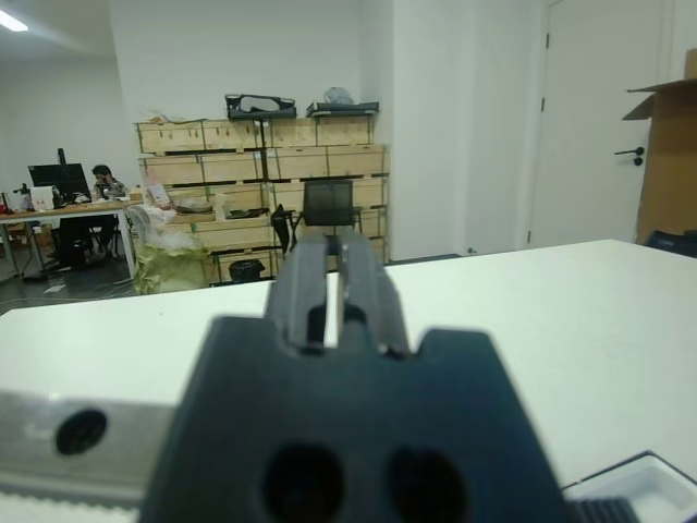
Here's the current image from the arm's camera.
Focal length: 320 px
the person camera range: 311 centimeters.
pixel of the box: column 651, row 493
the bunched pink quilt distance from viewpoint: No bunched pink quilt in this image.
